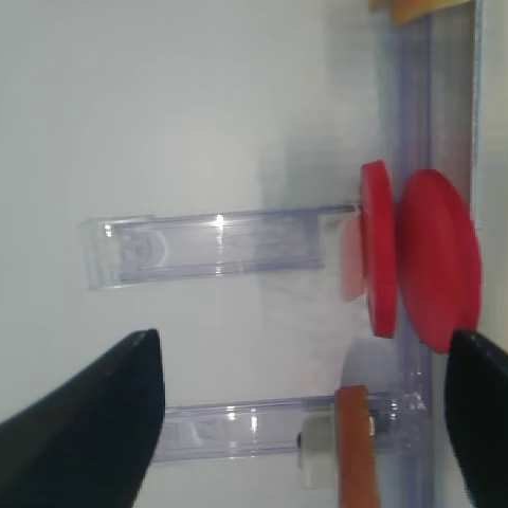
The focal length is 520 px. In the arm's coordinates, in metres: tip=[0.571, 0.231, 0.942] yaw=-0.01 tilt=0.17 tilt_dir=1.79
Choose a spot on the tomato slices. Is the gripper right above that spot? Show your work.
Tomato slices: at (417, 255)
Going straight down, the gripper lands at: (312, 220)
Gap right in the picture: about 0.045 m
Gap up in the picture: about -0.004 m
Picture right, in the arm's axes = (cos(yaw), sin(yaw)) = (cos(-0.01), sin(-0.01)) = (1.000, -0.010)
Picture up, in the arm's axes = (-sin(yaw), cos(yaw)) = (0.010, 1.000)
Move = gap right * picture right + gap up * picture up = 0.045 * (1.000, -0.010) + (-0.004) * (0.010, 1.000) = (0.045, -0.004) m
Goal = tip + move = (0.571, 0.231) + (0.045, -0.004) = (0.616, 0.227) m
Length of the move = sqrt(0.045^2 + (-0.004)^2) = 0.045 m
Lined up (within 0.02 m)? 0.045 >= 0.02, so no
